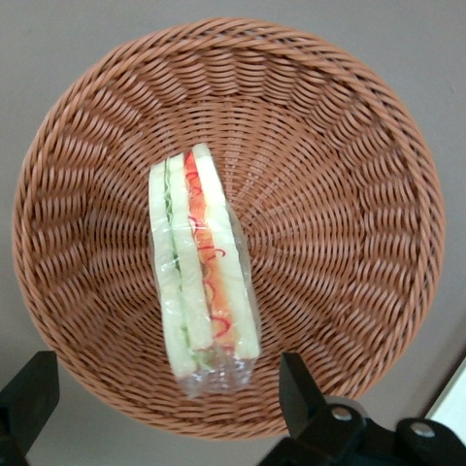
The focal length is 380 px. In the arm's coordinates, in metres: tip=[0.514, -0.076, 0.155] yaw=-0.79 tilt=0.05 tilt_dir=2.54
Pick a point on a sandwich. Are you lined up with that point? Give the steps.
Sandwich: at (203, 268)
Spot straight below the gripper: (180, 323)
Offset right in the image ≈ 0.011 m
Offset up in the image ≈ 0.026 m
Image right, in the arm's axes = (cos(yaw), sin(yaw)) = (cos(-0.79), sin(-0.79)) = (0.704, -0.710)
Image up, in the arm's axes = (-sin(yaw), cos(yaw)) = (0.710, 0.704)
Move = offset right * image right + offset up * image up = 0.011 * (0.704, -0.710) + 0.026 * (0.710, 0.704) = (0.026, 0.010) m
Target = tip + move = (0.514, -0.076) + (0.026, 0.010) = (0.540, -0.066) m
Length of the move = sqrt(0.026^2 + 0.010^2) = 0.028 m
Lined up (within 0.02 m)? 0.028 >= 0.02, so no
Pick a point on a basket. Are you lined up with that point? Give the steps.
Basket: at (344, 135)
Spot straight below the gripper: (180, 323)
Offset right in the image ≈ 0.108 m
Offset up in the image ≈ 0.104 m
Image right, in the arm's axes = (cos(yaw), sin(yaw)) = (cos(-0.79), sin(-0.79)) = (0.704, -0.710)
Image up, in the arm's axes = (-sin(yaw), cos(yaw)) = (0.710, 0.704)
Move = offset right * image right + offset up * image up = 0.108 * (0.704, -0.710) + 0.104 * (0.710, 0.704) = (0.150, -0.003) m
Target = tip + move = (0.514, -0.076) + (0.150, -0.003) = (0.664, -0.079) m
Length of the move = sqrt(0.150^2 + (-0.003)^2) = 0.150 m
Lined up (within 0.02 m)? 0.150 >= 0.02, so no
